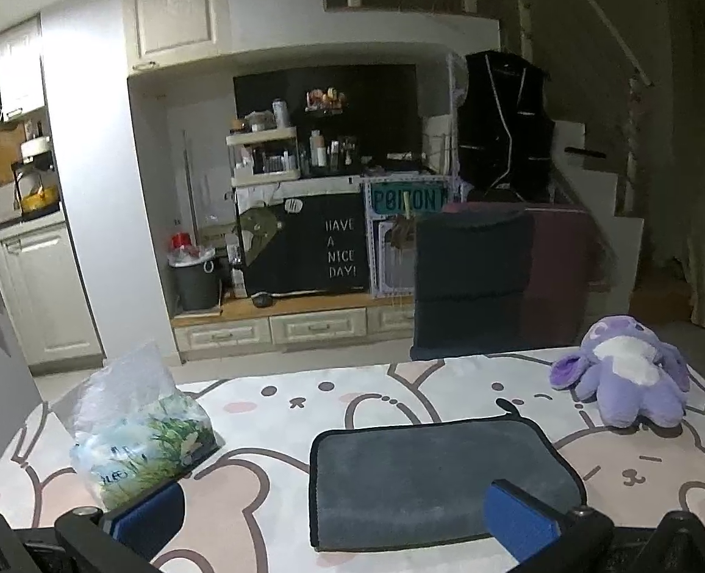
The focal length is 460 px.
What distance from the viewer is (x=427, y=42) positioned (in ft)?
5.861

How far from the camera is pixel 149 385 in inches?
19.38

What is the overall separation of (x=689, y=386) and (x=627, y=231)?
6.296 ft

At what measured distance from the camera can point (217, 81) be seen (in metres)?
2.180

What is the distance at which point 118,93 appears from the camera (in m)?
1.723

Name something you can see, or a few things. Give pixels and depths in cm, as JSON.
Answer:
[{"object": "dark grey rectangular microfibre towel", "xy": [436, 478], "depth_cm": 46.3}, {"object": "bear-print tablecloth", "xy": [274, 419], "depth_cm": 59.5}]

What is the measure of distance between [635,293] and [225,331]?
2325 mm

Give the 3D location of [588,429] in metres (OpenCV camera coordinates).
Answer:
(0.324, 0.179, 0.536)

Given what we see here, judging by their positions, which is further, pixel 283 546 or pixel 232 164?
pixel 232 164

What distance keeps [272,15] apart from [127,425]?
1.811 meters

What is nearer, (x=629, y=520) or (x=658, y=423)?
(x=629, y=520)

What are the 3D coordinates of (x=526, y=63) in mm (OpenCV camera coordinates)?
(787, -1061, 1818)

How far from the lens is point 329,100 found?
1.979m

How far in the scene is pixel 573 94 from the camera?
6.391 ft

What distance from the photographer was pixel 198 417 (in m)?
0.511

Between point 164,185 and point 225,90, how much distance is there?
23.46 inches

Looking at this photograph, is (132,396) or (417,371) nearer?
(132,396)

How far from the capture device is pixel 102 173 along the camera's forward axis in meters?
1.846
